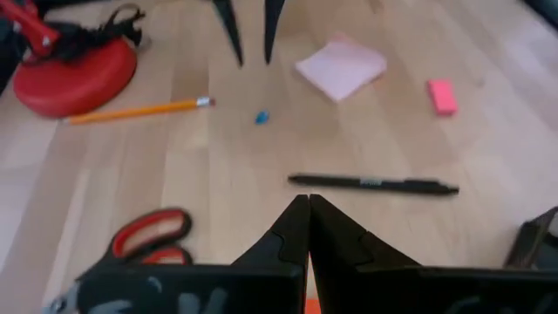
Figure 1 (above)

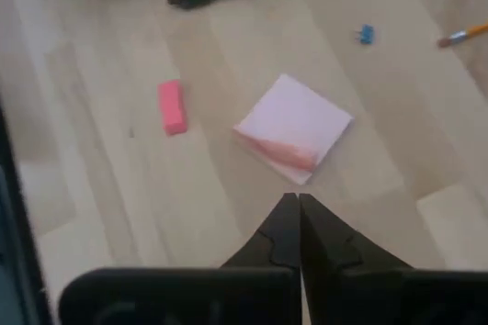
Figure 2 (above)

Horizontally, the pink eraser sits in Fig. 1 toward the right.
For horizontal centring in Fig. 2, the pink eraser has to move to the right.
